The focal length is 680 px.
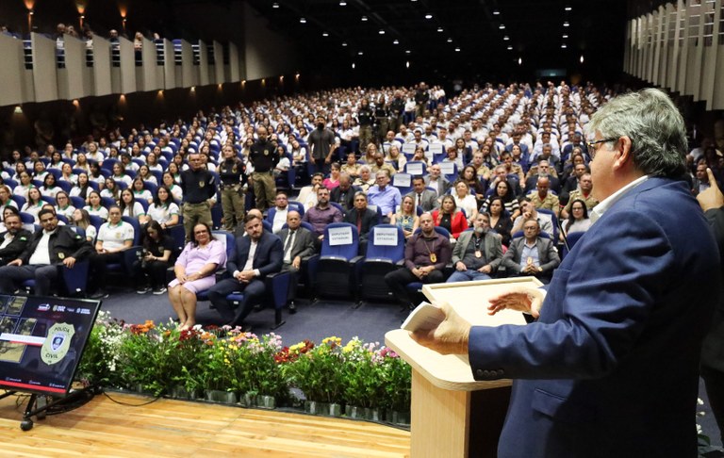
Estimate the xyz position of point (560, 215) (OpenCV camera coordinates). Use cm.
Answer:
(234, -16, 804)

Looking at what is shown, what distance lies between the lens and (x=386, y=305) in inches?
303

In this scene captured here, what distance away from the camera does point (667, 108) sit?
1344 millimetres

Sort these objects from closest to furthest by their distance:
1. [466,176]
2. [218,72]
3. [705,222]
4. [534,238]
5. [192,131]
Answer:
[705,222], [534,238], [466,176], [192,131], [218,72]

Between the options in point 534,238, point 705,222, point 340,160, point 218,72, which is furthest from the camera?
point 218,72

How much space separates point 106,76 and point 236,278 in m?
13.8

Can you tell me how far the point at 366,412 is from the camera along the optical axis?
3771 mm

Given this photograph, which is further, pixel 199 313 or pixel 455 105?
pixel 455 105

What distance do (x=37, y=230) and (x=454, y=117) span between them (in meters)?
10.8

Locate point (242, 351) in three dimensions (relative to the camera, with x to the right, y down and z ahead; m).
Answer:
(-0.72, 0.74, 4.11)

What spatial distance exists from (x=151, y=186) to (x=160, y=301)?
3.10 meters

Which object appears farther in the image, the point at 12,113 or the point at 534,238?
the point at 12,113

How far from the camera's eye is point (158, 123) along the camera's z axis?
23.6 m

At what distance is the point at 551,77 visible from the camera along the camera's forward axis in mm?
39000

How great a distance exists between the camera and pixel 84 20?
2169 cm

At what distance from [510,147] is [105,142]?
969cm

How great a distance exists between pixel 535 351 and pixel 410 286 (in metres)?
5.93

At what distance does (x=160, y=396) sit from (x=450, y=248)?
3.86m

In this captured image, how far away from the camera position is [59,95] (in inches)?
675

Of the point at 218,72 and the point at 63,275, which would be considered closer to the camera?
the point at 63,275

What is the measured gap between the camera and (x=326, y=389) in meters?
3.90

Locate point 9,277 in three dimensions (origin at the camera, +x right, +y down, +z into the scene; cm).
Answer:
(-399, 55, 774)

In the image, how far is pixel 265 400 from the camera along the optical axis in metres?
3.96
